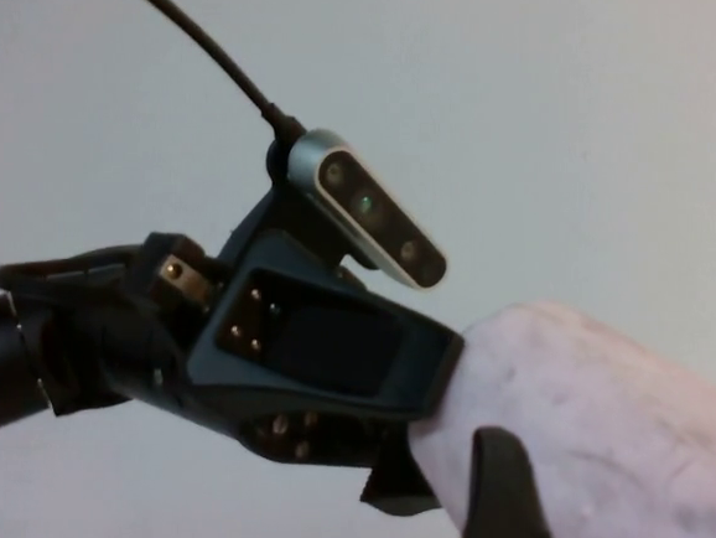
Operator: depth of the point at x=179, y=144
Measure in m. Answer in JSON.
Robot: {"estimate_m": 0.606}
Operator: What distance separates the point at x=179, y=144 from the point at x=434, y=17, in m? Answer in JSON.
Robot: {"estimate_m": 0.230}
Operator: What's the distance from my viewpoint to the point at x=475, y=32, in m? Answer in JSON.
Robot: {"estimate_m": 0.617}
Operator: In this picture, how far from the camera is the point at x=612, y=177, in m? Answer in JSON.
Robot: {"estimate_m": 0.644}
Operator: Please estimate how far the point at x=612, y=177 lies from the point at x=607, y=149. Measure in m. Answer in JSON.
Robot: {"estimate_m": 0.025}
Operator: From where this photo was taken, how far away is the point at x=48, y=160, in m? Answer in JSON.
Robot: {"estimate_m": 0.603}
